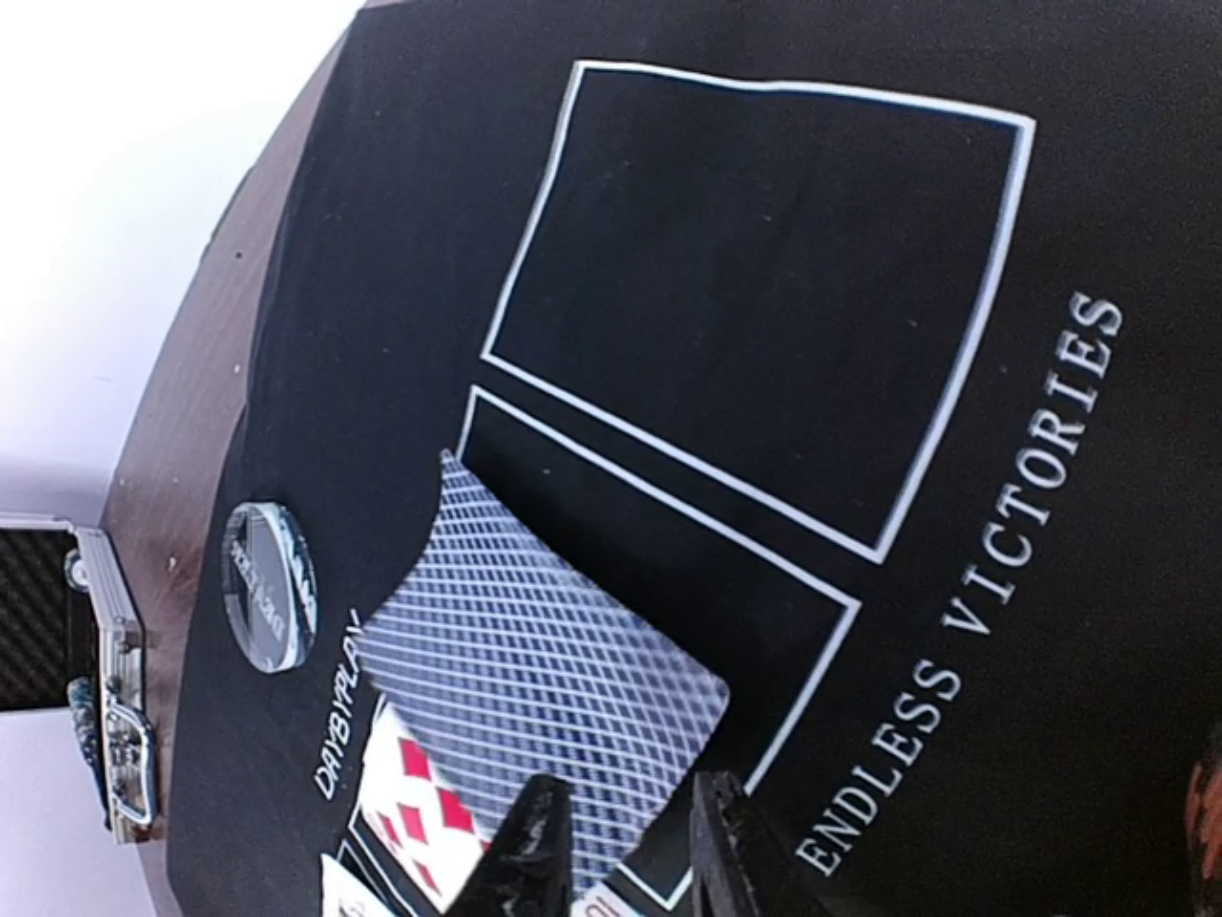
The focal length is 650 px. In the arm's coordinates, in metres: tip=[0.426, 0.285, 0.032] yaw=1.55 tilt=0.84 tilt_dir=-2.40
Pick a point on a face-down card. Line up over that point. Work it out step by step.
Face-down card: at (545, 700)
Spot straight below the gripper: (630, 802)
Offset right in the image ≈ -0.022 m
Offset up in the image ≈ 0.014 m
Image right, in the arm's axes = (cos(yaw), sin(yaw)) = (cos(1.55), sin(1.55)) = (0.021, 1.000)
Image up, in the arm's axes = (-sin(yaw), cos(yaw)) = (-1.000, 0.021)
Move = offset right × image right + offset up × image up = -0.022 × (0.021, 1.000) + 0.014 × (-1.000, 0.021) = (-0.014, -0.022) m
Target = tip + move = (0.426, 0.285) + (-0.014, -0.022) = (0.412, 0.263) m
Distance to move = √((-0.014)² + (-0.022)²) = 0.026 m
Lined up already (within 0.02 m)? 0.026 ≥ 0.02, so no
